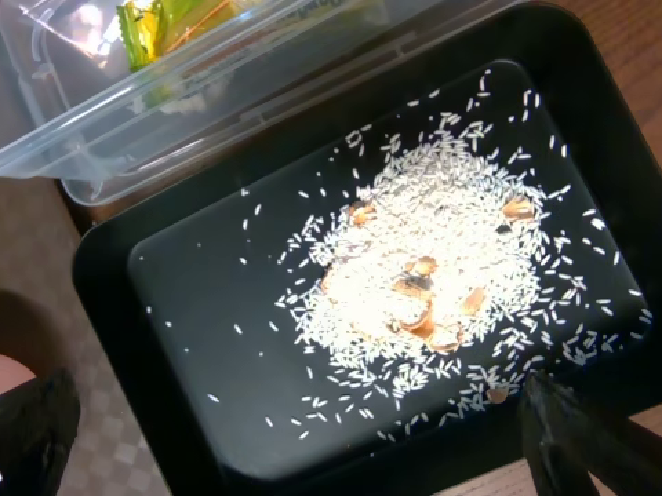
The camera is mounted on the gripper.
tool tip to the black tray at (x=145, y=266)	19.2 cm
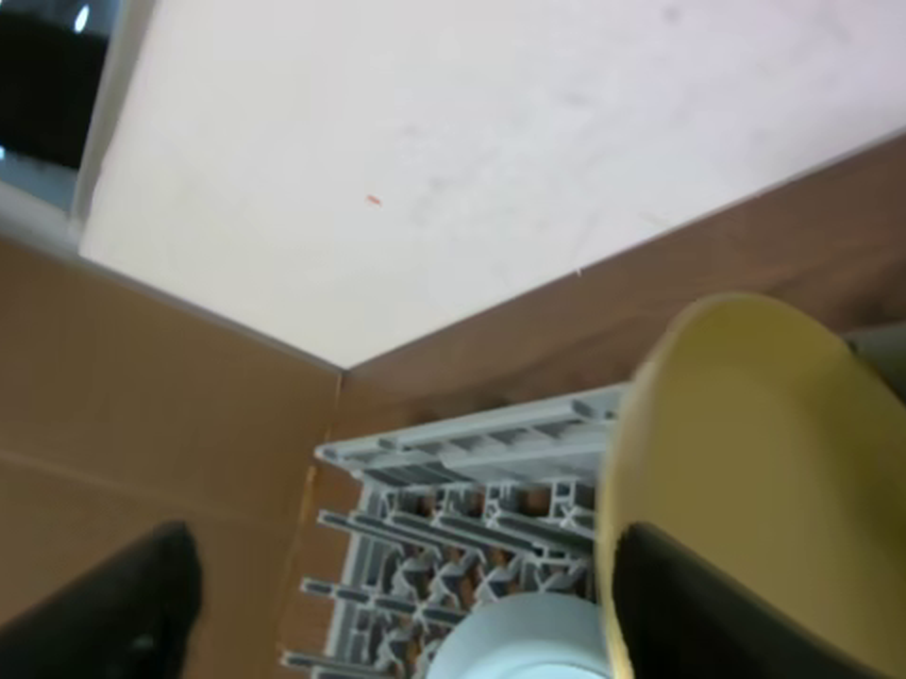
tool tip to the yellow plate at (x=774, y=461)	12.6 cm
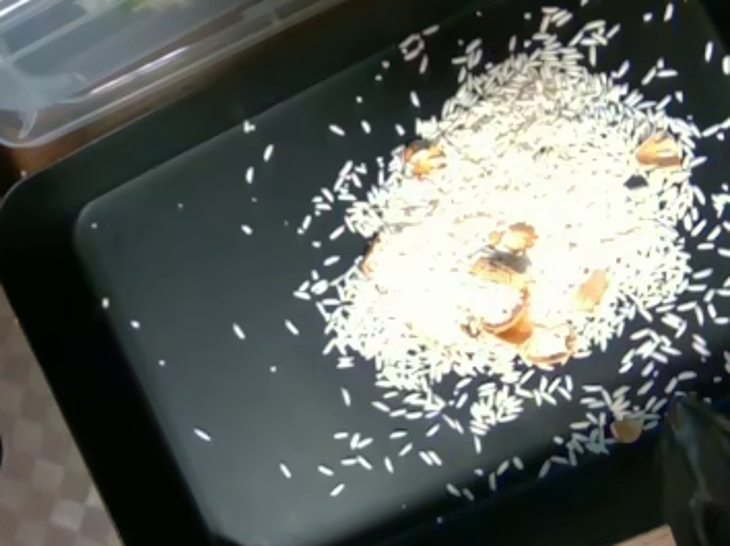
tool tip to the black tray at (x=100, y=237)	19.0 cm
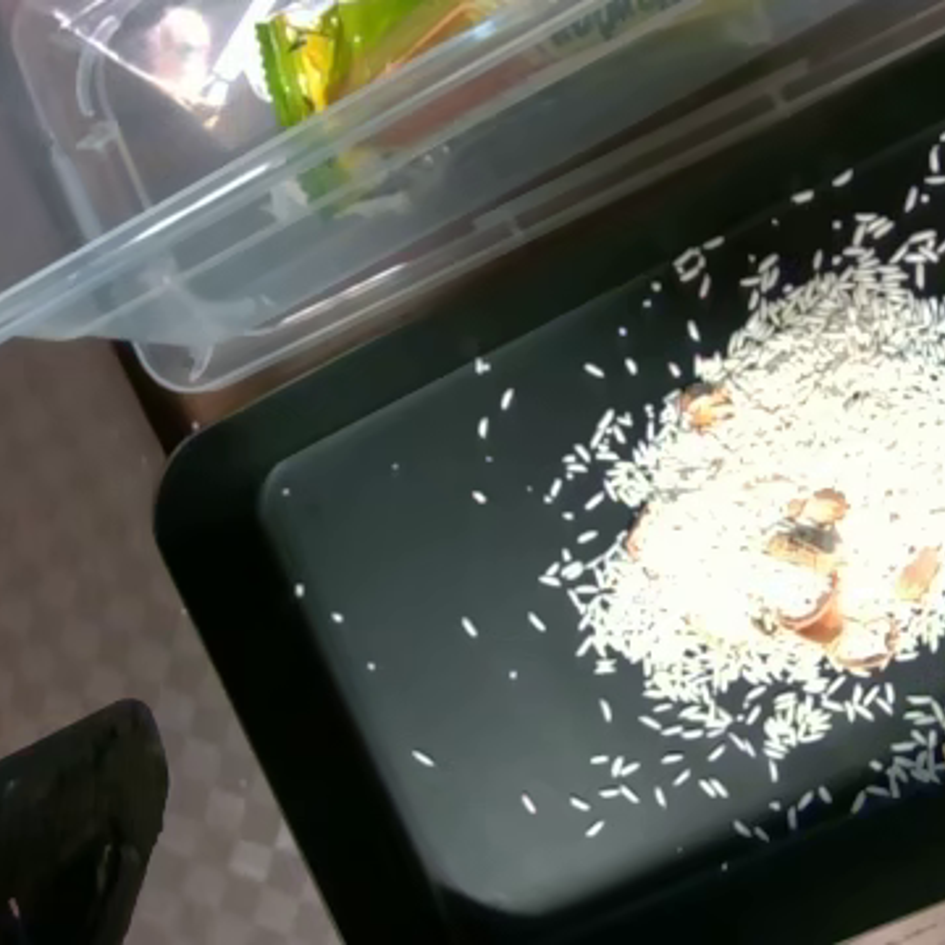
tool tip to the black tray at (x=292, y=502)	19.0 cm
